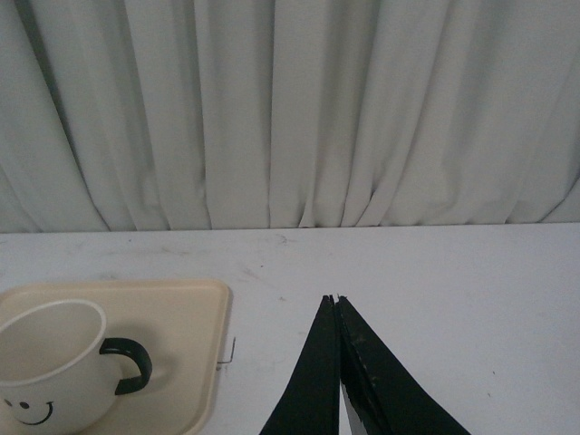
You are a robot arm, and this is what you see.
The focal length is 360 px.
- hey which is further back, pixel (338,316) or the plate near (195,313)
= plate near (195,313)
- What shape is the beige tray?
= It looks like a rectangle with rounded corners.
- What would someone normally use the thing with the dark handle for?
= It is a mug, normally used for drinking things like coffee or tea.
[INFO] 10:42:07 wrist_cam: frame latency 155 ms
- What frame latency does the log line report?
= 155 ms
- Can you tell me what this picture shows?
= A white mug with a smiley face and a dark handle lies tipped on a beige tray on a white surface, with pale curtains behind and a dark gripper at the bottom edge.
